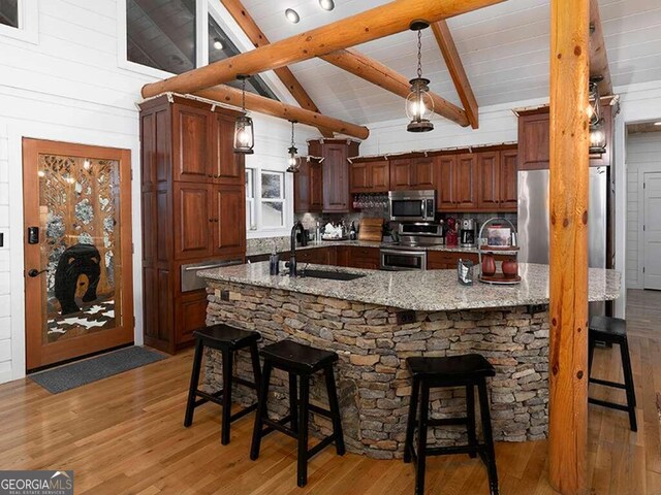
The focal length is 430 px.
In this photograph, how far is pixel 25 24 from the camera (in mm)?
3887

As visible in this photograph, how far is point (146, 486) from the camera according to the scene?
2.36 metres

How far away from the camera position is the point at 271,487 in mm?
2350

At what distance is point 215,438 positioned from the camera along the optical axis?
9.38 ft

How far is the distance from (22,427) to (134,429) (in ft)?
2.58

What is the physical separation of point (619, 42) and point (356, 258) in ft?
13.6

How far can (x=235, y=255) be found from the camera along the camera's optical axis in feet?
17.1

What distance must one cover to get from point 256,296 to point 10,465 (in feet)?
5.76

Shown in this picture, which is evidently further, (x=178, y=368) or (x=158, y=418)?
(x=178, y=368)

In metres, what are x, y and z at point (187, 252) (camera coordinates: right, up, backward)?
(-1.52, -0.05, -4.62)

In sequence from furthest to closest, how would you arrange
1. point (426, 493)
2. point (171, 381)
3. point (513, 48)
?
1. point (513, 48)
2. point (171, 381)
3. point (426, 493)

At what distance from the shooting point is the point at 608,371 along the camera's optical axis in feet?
13.0

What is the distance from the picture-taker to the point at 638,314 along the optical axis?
20.3ft

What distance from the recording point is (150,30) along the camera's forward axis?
4.89m

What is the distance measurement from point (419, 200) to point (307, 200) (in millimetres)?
1773

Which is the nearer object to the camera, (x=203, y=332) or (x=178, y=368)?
(x=203, y=332)

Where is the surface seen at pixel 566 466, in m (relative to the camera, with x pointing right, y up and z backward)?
(1.23, -1.14, -2.26)

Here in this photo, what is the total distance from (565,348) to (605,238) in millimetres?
3012

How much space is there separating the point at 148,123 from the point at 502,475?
4.54m

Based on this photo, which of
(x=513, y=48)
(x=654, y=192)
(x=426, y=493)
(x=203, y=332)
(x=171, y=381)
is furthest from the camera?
(x=654, y=192)

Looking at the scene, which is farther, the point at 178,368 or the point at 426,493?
the point at 178,368

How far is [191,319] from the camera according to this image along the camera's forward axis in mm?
4703

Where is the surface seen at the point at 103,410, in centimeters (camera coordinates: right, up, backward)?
(-171, -123, -327)
